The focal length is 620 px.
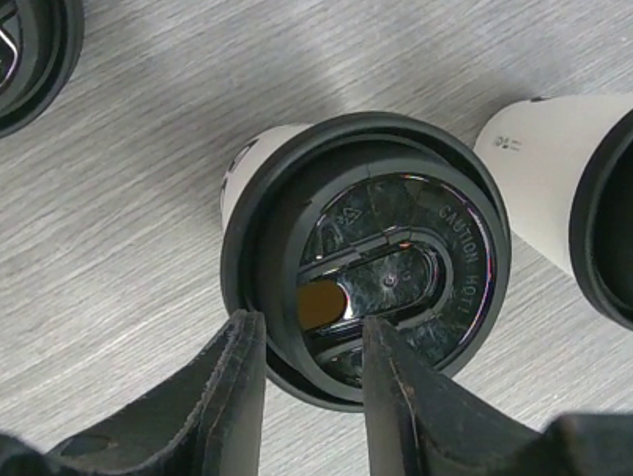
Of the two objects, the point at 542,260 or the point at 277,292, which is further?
the point at 542,260

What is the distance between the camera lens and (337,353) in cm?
16.8

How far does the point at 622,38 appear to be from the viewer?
0.309 meters

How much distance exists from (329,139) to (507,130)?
140mm

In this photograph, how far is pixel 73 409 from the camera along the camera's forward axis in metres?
0.281

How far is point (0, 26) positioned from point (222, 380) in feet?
0.507

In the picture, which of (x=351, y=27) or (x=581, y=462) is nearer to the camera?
(x=581, y=462)

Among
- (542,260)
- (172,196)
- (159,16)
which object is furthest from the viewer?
(542,260)

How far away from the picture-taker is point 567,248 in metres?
0.222

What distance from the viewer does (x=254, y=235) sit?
6.47 inches

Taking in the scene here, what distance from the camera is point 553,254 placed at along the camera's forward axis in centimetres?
23.8

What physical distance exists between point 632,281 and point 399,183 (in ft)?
0.323

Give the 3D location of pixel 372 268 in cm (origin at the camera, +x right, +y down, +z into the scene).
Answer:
(1.5, 0.8, 16.8)

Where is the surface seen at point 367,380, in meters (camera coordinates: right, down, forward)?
(0.011, 0.029, 0.127)

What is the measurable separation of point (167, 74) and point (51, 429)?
16.7cm

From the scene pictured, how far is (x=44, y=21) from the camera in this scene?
19.9cm

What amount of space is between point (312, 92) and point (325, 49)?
0.019 m

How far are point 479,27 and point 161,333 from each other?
0.203 meters

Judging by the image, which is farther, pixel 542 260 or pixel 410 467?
pixel 542 260

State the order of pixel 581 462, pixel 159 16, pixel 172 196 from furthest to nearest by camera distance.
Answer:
pixel 172 196 → pixel 159 16 → pixel 581 462

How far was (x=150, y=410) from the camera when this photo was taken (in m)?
0.087

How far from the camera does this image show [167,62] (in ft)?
0.829

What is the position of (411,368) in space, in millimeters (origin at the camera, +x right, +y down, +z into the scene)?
(16, 22, 104)
